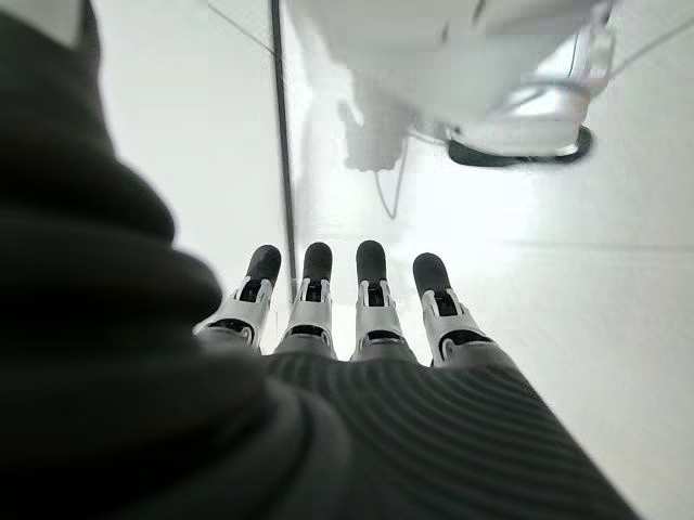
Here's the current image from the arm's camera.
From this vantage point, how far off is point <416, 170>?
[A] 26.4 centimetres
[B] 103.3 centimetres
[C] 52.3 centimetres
C
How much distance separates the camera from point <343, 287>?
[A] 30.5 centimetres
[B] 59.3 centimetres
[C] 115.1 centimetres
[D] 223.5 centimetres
B
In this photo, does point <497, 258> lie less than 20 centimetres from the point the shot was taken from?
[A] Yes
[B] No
B
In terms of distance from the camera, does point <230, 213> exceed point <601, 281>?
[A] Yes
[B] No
B
